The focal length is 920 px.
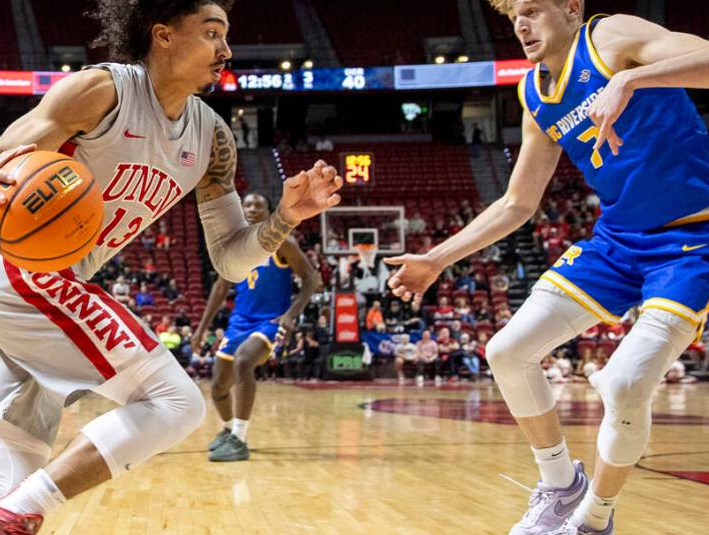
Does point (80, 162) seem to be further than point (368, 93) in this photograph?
No

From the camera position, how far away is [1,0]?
30.5 m

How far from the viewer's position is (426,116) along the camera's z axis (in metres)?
31.6

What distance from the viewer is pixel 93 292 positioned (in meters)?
2.47

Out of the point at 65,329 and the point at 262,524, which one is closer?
the point at 65,329

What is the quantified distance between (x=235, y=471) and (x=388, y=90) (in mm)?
23233

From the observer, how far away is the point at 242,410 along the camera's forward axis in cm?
654

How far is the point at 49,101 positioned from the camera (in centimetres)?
237

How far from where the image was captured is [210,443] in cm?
726

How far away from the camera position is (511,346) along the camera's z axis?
3308 mm

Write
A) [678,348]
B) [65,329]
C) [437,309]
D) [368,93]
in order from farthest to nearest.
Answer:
[368,93] > [437,309] > [678,348] > [65,329]

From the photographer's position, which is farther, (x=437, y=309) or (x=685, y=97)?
(x=437, y=309)

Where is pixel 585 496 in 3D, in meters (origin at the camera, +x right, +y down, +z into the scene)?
(0.79, 0.78, 3.18)

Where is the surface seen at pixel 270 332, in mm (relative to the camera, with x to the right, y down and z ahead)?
(-633, 490, 6862)

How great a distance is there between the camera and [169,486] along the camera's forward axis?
5.07 meters

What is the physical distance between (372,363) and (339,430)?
10.6 metres

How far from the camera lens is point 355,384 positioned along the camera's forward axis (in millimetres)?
16903

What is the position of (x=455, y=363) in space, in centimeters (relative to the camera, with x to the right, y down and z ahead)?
(206, 197, 1890)

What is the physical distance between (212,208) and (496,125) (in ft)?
94.4

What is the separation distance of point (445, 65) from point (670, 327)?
83.3 ft

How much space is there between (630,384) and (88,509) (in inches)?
103

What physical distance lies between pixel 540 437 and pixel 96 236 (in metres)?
1.86

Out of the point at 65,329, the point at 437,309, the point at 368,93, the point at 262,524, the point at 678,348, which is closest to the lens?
the point at 65,329
